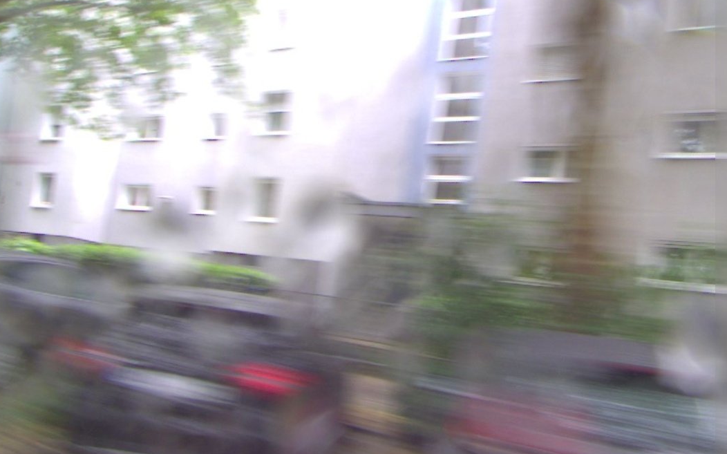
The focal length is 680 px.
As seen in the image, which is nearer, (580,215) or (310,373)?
(310,373)

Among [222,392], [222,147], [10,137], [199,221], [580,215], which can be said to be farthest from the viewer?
[199,221]

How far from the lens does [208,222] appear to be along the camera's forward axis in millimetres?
26246

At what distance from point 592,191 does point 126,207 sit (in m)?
25.9

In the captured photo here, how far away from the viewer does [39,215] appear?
30.0 meters

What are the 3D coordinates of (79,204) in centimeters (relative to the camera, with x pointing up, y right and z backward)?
(76, -1138, -2902)

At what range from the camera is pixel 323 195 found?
21260 millimetres

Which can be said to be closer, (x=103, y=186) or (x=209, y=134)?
(x=209, y=134)

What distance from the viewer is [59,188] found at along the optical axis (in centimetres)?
2946

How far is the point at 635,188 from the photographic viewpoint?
49.3ft

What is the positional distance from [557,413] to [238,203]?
21223 millimetres

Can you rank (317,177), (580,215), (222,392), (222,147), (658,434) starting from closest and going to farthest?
(658,434) → (222,392) → (580,215) → (317,177) → (222,147)

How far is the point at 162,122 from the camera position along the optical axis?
29.0 m

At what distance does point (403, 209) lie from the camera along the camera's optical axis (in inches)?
770

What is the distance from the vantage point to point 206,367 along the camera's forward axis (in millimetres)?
4460

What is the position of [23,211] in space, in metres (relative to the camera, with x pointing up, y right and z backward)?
(0.53, -14.40, -30.82)

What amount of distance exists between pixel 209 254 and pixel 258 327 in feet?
64.9

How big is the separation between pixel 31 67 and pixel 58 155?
1028 inches

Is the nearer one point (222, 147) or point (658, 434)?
point (658, 434)

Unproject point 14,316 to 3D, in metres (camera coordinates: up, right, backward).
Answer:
(-0.98, -3.85, -7.89)

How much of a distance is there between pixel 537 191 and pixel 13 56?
15183 mm

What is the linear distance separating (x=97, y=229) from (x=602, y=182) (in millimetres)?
26421

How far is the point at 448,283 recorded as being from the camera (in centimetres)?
758
